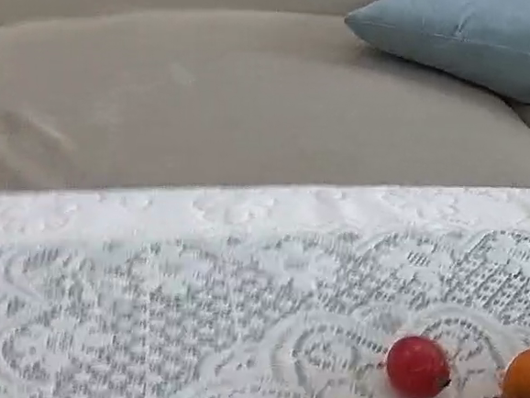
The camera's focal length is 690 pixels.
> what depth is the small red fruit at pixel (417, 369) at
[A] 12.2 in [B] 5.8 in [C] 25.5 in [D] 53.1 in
A
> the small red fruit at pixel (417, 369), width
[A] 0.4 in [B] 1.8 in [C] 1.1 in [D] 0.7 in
C
